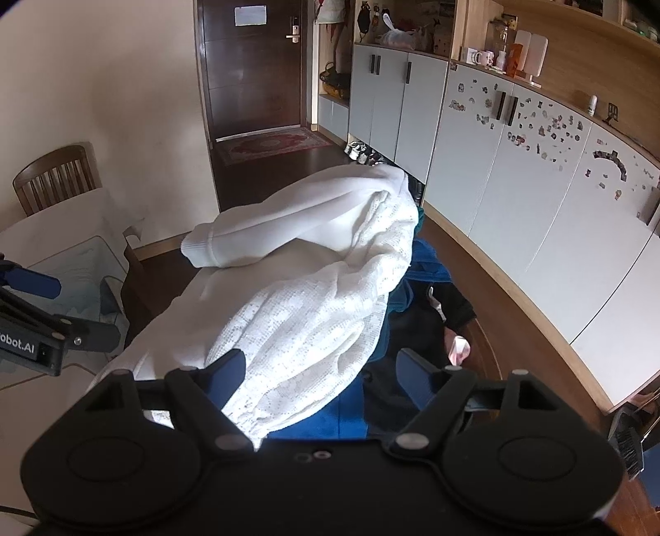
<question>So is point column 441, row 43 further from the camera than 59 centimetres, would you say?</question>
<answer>yes</answer>
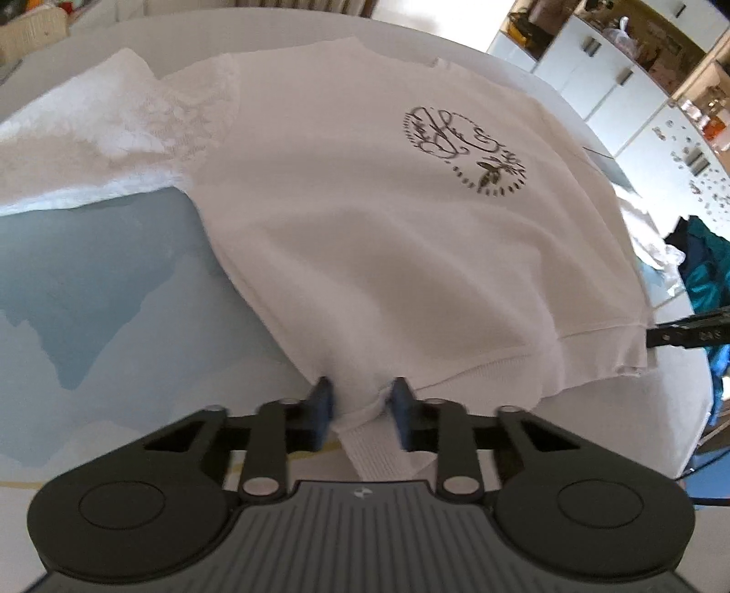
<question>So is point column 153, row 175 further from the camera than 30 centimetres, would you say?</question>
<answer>no</answer>
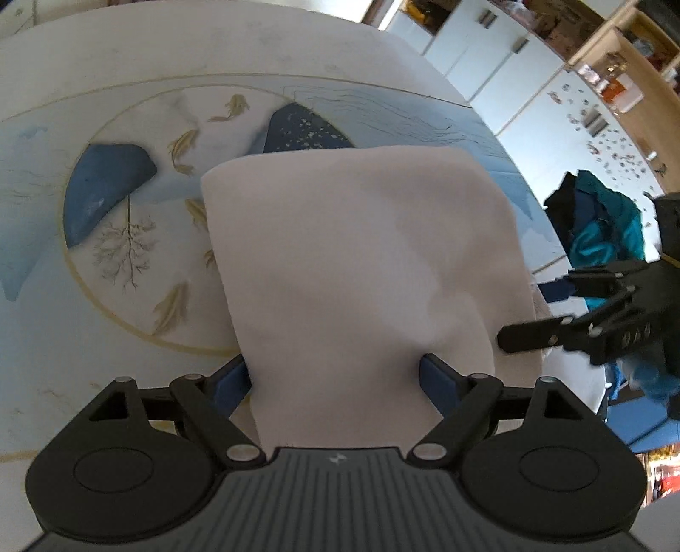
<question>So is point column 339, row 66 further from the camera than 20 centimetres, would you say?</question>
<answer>yes</answer>
